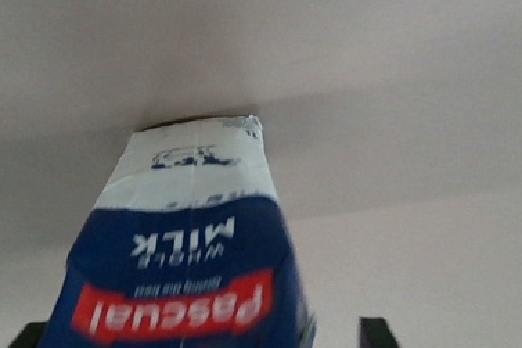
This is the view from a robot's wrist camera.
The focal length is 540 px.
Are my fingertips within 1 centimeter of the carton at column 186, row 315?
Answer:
No
